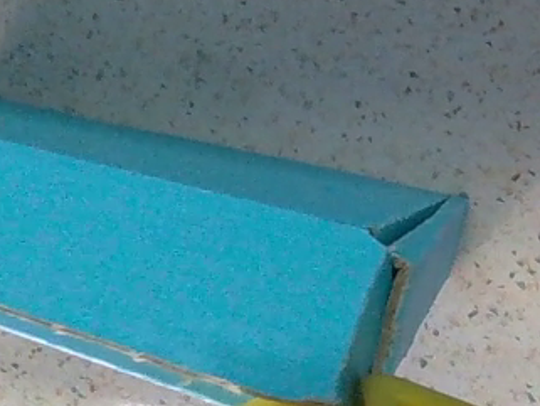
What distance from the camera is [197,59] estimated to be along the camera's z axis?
0.243 m

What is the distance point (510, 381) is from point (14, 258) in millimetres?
165

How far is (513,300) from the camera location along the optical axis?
0.687ft

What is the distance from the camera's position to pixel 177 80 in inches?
9.71

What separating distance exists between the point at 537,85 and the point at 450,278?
70 millimetres

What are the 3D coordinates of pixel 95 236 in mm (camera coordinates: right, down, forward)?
(-27, 5, 107)

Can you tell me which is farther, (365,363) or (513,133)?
(513,133)

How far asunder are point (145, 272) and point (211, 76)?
0.152 metres

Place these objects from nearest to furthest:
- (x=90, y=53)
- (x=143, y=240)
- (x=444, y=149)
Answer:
(x=143, y=240) < (x=444, y=149) < (x=90, y=53)

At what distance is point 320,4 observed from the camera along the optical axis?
0.225 meters

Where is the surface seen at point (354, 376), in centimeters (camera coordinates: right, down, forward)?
(1.1, 2.3, 8.9)

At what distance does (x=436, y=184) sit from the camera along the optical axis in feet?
0.707

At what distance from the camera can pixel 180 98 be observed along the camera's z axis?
24.7 centimetres

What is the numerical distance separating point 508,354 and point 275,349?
0.150 metres

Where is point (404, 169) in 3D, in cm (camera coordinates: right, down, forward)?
(4.5, -1.1, 21.9)

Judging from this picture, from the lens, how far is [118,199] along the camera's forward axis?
111mm

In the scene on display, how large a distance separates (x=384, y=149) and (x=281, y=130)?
38mm

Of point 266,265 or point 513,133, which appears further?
point 513,133

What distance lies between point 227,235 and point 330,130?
0.132 m

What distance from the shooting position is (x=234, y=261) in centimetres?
9.7

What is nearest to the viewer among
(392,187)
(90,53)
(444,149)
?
(392,187)

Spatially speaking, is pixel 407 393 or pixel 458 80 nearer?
pixel 407 393

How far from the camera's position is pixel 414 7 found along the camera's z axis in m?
0.213
